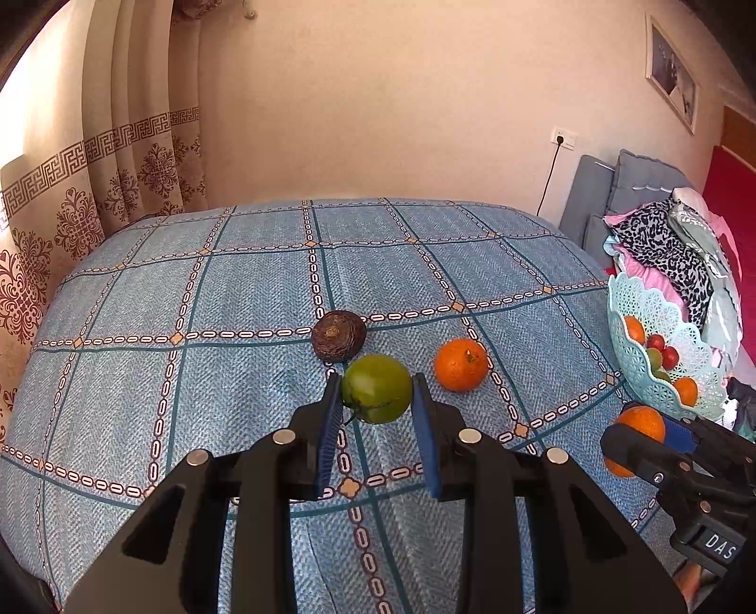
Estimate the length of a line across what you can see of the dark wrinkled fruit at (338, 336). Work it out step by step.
Physical span ≈ 4.2 cm
Opposite edges: (316, 354), (361, 318)
Span in the image = sqrt((361 - 316)^2 + (354 - 318)^2) = 58 px
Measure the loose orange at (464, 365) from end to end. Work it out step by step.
Physical span ≈ 4.0 cm
Opposite edges: (433, 367), (489, 364)
Span in the image = sqrt((489 - 433)^2 + (367 - 364)^2) = 56 px
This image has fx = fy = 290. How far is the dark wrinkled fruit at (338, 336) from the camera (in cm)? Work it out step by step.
Distance from the camera = focal length * physical span / span in the image = 290 * 4.2 / 58 = 21.0 cm
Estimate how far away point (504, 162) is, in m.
1.073
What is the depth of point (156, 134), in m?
0.441
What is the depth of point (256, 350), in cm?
21.1
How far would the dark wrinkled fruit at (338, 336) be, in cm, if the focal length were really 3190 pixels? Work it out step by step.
Distance from the camera = focal length * physical span / span in the image = 3190 * 4.2 / 58 = 231.0 cm
